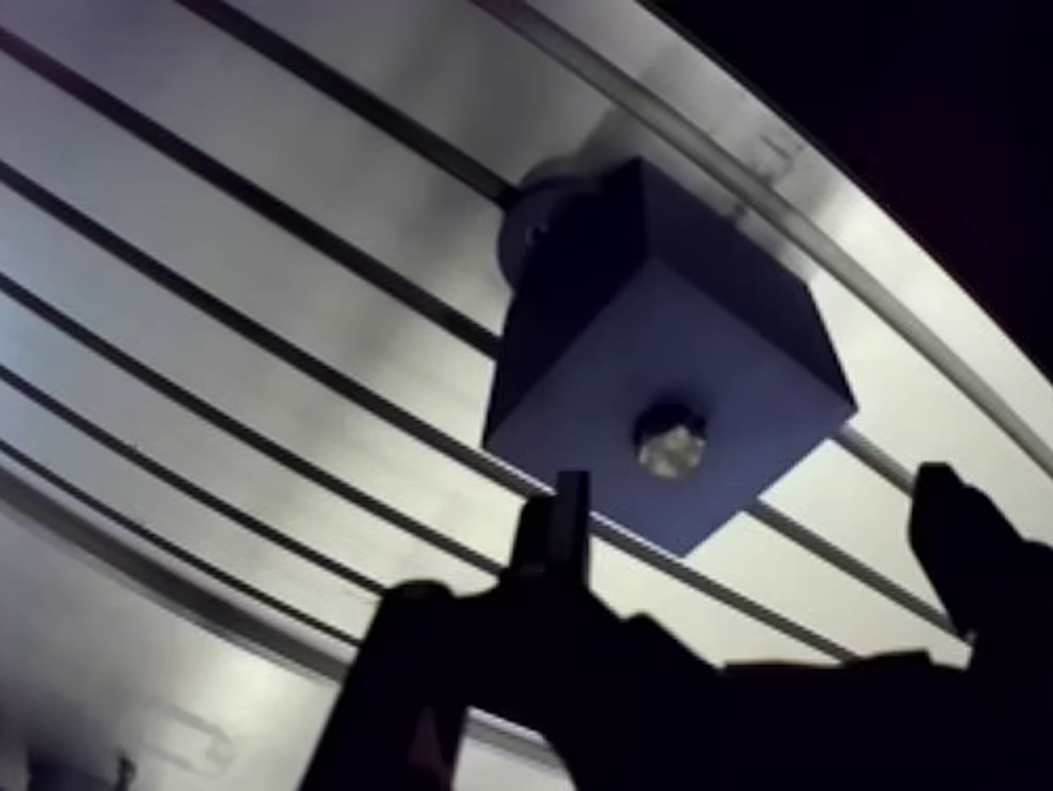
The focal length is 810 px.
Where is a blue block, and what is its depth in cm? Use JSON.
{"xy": [661, 316], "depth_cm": 19.6}
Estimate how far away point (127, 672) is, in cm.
40.7
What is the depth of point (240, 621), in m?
0.382
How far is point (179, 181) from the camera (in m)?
0.241
